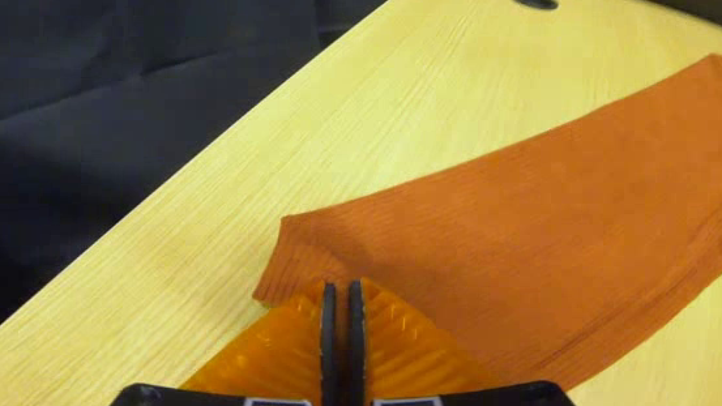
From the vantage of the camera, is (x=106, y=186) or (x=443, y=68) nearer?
(x=443, y=68)

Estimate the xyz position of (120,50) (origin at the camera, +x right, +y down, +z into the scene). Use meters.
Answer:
(-0.309, -0.206, 0.434)

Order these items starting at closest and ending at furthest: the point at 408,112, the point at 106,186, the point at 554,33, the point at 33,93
the point at 408,112 → the point at 554,33 → the point at 33,93 → the point at 106,186

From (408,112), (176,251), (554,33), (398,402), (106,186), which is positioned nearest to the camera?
(398,402)

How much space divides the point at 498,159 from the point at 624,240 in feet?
0.279

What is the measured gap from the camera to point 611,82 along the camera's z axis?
26.7cm

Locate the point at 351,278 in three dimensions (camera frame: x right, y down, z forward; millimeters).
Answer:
(-4, 36, 171)

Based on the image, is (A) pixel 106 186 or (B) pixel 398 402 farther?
(A) pixel 106 186

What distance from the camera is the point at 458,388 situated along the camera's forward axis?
9.1 centimetres

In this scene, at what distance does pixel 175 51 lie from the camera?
474mm

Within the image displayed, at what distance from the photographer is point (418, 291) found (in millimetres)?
167

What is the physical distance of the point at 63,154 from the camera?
488 millimetres

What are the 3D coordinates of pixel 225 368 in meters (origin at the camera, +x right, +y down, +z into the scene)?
(-0.034, 0.050, 0.096)

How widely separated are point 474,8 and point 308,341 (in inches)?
14.22

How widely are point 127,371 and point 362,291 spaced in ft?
0.343

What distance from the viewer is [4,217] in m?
0.498

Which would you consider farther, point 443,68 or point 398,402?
point 443,68

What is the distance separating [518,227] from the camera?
188 mm

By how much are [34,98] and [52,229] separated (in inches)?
10.44

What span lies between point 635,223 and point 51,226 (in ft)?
2.446

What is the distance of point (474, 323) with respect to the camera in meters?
0.158

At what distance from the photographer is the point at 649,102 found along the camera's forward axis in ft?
0.813

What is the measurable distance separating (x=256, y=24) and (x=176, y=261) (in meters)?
0.446
